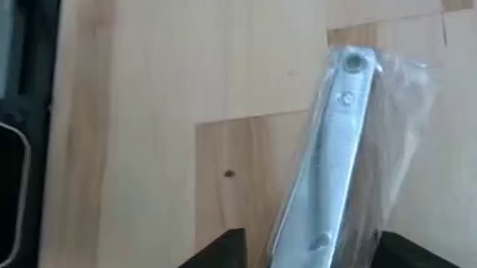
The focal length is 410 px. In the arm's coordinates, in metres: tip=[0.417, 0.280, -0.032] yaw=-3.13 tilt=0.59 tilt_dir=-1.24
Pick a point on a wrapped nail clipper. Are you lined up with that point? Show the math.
Wrapped nail clipper: pixel (323, 192)
Where the gripper would land: (310, 244)
Gap right in the image ≈ 0.006 m
Gap up in the image ≈ 0.010 m
Image right, in the arm's axes = (cos(yaw), sin(yaw)) = (cos(-3.13), sin(-3.13)) = (-1.000, -0.012)
Image up, in the arm's axes = (-sin(yaw), cos(yaw)) = (0.012, -1.000)
Move = gap right · image right + gap up · image up = 0.006 · (-1.000, -0.012) + 0.010 · (0.012, -1.000) = (-0.006, -0.010) m
New position = tip + move = (0.417, 0.280) + (-0.006, -0.010) = (0.411, 0.270) m
Distance to move = √((-0.006)² + (-0.010)²) = 0.012 m
Lined up (within 0.02 m)? 0.012 < 0.02, so yes
